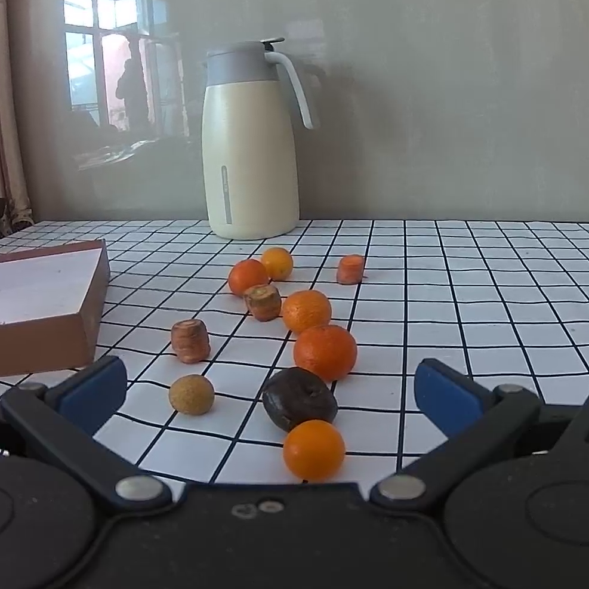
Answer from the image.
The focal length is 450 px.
To set a cup down right next to the brown carrot stump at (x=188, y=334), which side of the image should it go on, right or left? -> left
Scanning the photo from its right edge to its left, does the centre come before or after the cardboard box at (x=36, y=304)? -> before
With only the camera's flash as light, would the cream thermos jug receive more flash light than the dark round fruit at (x=298, y=396)? -> no
If we keep only the pixel columns to the left of the dark round fruit at (x=298, y=396)'s center, is the brown carrot stump's center kept? -> yes
